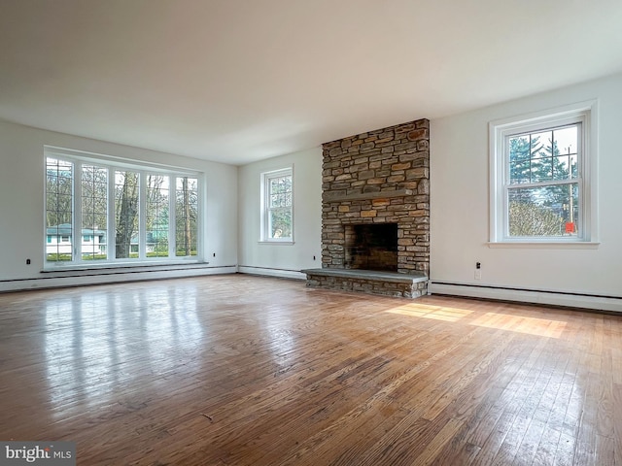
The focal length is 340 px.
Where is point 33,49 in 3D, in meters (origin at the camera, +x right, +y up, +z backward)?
(-2.55, 1.69, -3.12)

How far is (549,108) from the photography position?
4.09m

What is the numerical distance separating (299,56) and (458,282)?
3615 mm

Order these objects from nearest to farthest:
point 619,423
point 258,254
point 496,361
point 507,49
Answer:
1. point 619,423
2. point 496,361
3. point 507,49
4. point 258,254

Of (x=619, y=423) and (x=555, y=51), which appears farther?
(x=555, y=51)

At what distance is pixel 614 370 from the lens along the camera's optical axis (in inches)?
84.8

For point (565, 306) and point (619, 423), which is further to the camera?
point (565, 306)

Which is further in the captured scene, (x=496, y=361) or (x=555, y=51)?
(x=555, y=51)

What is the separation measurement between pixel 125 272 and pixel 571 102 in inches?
296

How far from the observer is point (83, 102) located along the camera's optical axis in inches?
173

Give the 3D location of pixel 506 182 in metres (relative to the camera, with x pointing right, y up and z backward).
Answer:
(2.59, 0.68, -4.49)

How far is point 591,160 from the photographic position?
3.81 m

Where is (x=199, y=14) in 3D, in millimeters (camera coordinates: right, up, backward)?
(-867, 1708, -2645)

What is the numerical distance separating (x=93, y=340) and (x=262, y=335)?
1.39m

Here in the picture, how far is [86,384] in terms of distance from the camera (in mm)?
1938

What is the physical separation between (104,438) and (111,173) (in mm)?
6381

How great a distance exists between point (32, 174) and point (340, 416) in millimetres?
6376

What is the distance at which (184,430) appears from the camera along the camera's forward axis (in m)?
1.47

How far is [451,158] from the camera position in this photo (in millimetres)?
4922

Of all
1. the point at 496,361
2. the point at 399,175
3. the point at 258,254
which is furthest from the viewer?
the point at 258,254

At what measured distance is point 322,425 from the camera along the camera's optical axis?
4.98ft

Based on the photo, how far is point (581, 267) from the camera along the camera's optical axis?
3865 mm

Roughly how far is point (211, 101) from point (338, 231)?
2998 millimetres
